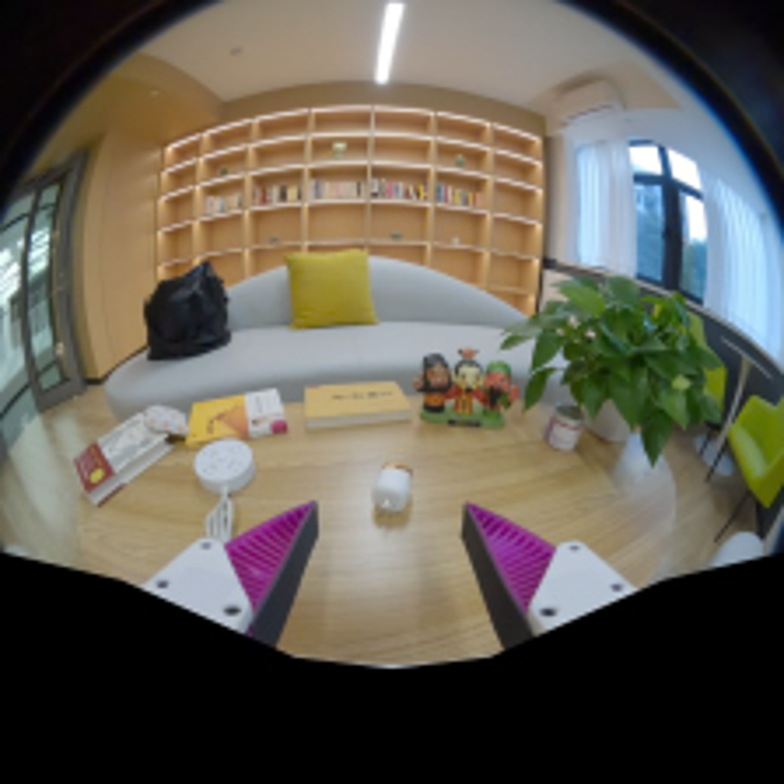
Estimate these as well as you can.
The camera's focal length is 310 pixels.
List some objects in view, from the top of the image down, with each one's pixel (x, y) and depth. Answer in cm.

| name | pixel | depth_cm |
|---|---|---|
| yellow pillow | [327, 288] | 129.4 |
| gray sofa | [421, 309] | 146.6 |
| black bag | [183, 316] | 88.8 |
| colorful cartoon figurine | [435, 379] | 55.7 |
| colorful cartoon figurine | [467, 379] | 55.4 |
| colorful cartoon figurine | [498, 383] | 54.8 |
| yellow book | [355, 404] | 58.2 |
| yellow book | [246, 414] | 54.0 |
| white round power strip | [229, 467] | 39.1 |
| white bottle | [393, 484] | 35.9 |

